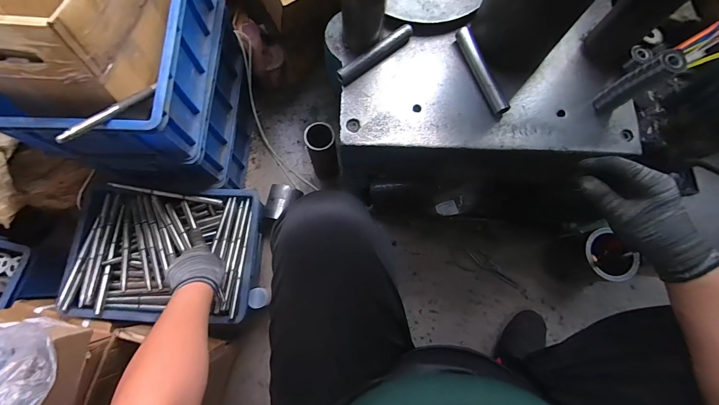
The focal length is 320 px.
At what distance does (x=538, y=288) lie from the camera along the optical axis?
0.887 m

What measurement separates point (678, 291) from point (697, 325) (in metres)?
0.037

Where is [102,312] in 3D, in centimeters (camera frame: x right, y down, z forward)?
(-55.3, 23.7, 69.6)

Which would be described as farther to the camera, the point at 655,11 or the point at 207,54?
the point at 207,54

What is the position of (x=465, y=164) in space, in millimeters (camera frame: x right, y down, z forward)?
(263, -95, 807)

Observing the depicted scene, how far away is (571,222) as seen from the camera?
0.879 m

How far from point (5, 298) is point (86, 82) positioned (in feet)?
1.855

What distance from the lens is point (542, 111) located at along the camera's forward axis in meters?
0.503

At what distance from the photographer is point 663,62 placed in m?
0.403

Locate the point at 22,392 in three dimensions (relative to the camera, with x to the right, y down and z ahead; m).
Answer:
(-0.397, 0.223, 0.381)

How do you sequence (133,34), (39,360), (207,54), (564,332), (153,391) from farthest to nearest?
(564,332)
(207,54)
(133,34)
(39,360)
(153,391)

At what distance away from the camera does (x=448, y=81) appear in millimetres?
510

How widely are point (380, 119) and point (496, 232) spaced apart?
57.7 centimetres

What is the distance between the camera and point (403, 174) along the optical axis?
0.860 meters

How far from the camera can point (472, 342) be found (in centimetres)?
83.8

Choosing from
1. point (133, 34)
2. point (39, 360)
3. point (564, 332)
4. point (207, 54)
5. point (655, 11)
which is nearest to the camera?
point (39, 360)

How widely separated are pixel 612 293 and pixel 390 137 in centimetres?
83.5

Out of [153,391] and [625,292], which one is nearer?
[153,391]

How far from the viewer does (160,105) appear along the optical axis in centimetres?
51.3

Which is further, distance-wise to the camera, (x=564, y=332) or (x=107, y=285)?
(x=564, y=332)

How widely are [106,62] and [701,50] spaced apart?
3.021 ft

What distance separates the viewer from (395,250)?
0.895m

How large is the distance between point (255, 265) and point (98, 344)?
0.328 meters
